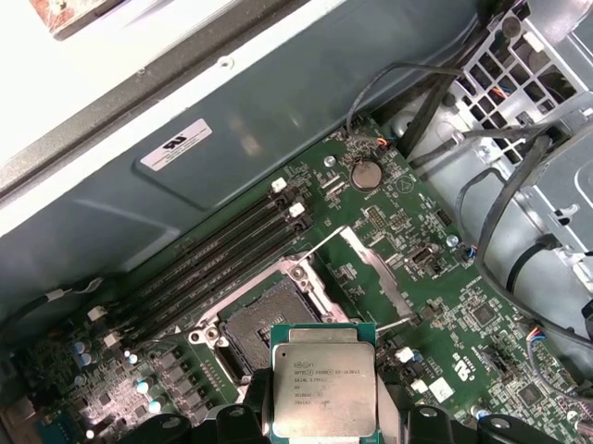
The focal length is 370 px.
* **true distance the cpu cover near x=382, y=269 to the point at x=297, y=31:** 17.3 cm
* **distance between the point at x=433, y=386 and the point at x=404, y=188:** 13.4 cm
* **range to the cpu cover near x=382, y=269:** 25.0 cm
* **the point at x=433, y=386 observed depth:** 24.1 cm
